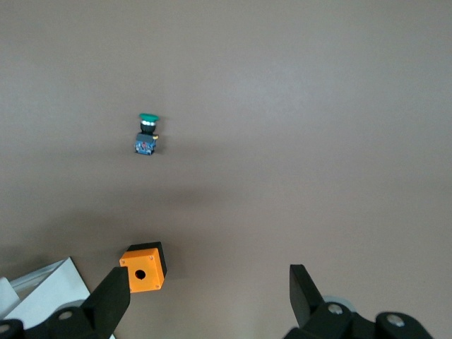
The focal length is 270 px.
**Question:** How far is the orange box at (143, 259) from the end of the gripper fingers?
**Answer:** 436 millimeters

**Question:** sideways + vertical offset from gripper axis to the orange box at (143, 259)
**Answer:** 156 millimeters left / 164 millimeters down

